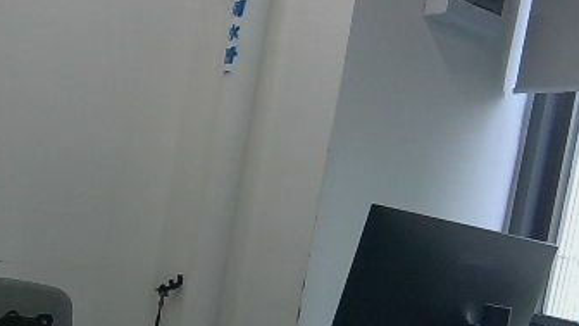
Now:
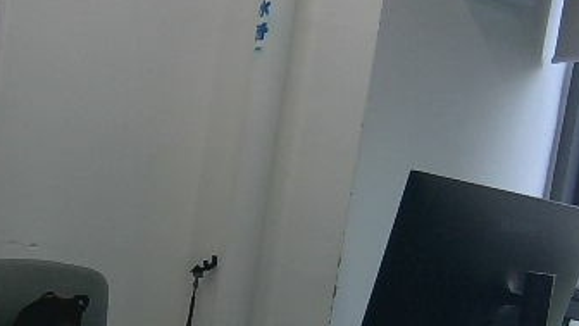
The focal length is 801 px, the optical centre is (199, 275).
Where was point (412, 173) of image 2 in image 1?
[373, 206]
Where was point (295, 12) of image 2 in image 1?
[264, 38]
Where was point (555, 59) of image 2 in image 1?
[517, 90]
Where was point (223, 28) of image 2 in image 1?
[192, 49]
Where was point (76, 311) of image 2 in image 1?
out of view
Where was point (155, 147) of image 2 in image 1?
[123, 166]
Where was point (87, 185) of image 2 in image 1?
[53, 202]
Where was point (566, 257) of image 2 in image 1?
[522, 289]
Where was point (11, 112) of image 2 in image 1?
out of view
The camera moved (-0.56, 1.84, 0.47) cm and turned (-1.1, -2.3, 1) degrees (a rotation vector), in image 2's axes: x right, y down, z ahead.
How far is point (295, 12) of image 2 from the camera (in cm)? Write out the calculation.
Same point in image 1: (264, 38)
Lens distortion: small
Without the rotation = (264, 38) rotated by (1.1, 2.3, -1) degrees = (293, 19)
Parallax in y = 19 - 12 = 7 px, too small to triangulate
Estimated depth: about 272.6 cm
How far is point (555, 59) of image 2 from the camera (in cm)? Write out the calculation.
Same point in image 1: (517, 90)
Lens distortion: small
Without the rotation = (517, 90) rotated by (1.1, 2.3, -1) degrees = (553, 64)
Parallax in y = 64 - 59 = 5 px, too small to triangulate
Estimated depth: about 287.9 cm
